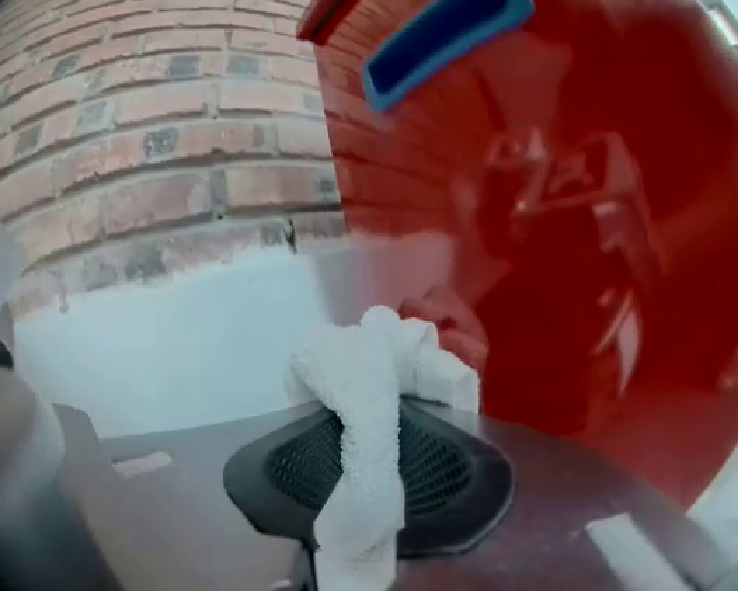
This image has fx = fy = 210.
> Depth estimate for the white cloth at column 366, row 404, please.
82 mm
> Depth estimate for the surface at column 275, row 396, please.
177 mm
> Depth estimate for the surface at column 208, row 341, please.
158 mm
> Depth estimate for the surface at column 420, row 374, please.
90 mm
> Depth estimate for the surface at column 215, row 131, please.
163 mm
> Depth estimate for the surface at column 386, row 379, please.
87 mm
